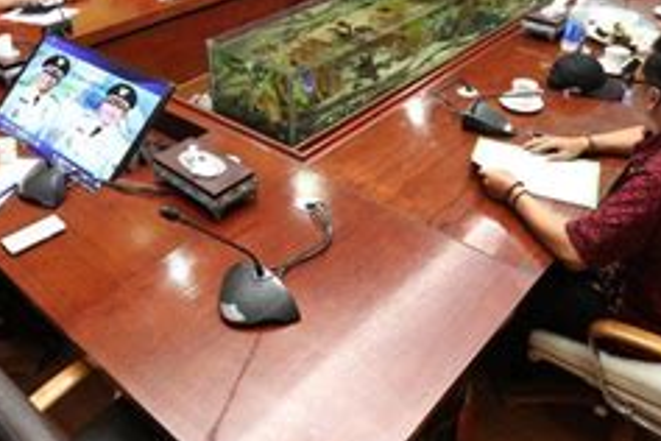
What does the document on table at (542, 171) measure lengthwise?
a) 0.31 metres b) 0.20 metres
a) 0.31 metres
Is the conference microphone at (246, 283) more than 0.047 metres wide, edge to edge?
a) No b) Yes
b) Yes
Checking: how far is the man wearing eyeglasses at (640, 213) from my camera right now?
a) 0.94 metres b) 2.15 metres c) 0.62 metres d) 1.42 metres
d) 1.42 metres
